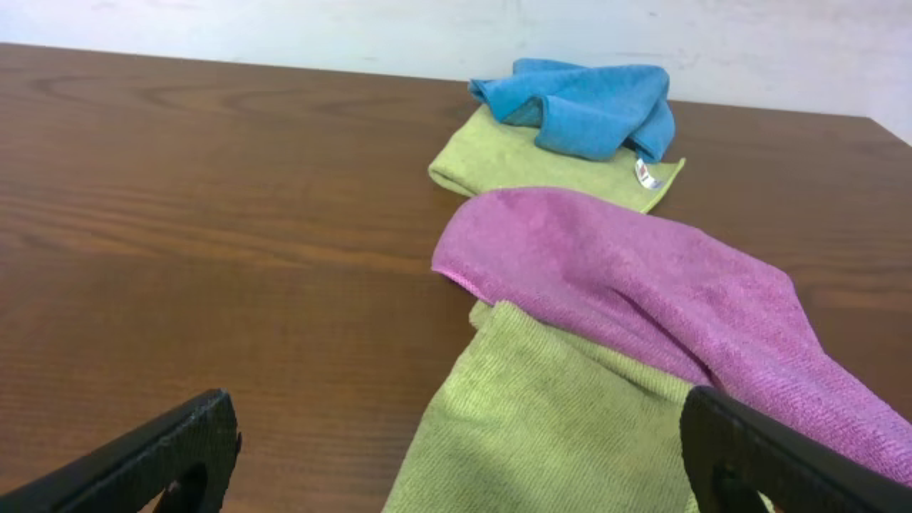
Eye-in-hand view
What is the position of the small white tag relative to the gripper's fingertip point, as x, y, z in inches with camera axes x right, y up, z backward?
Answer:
[7.1, 4.4, -13.5]
